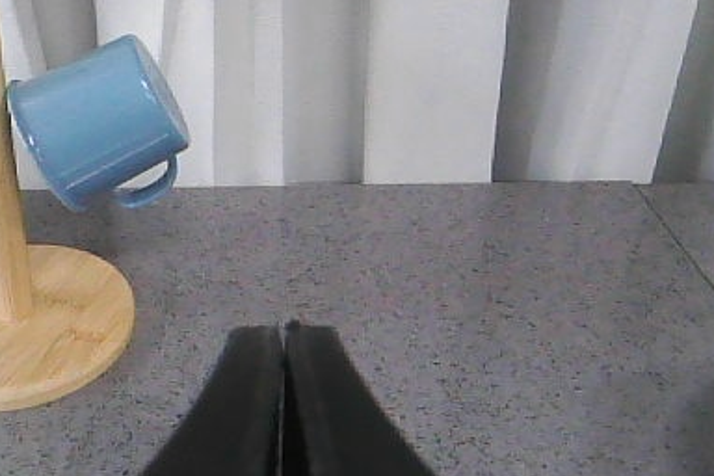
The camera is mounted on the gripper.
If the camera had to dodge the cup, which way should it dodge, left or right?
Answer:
Right.
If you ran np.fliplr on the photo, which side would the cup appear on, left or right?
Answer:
Right.
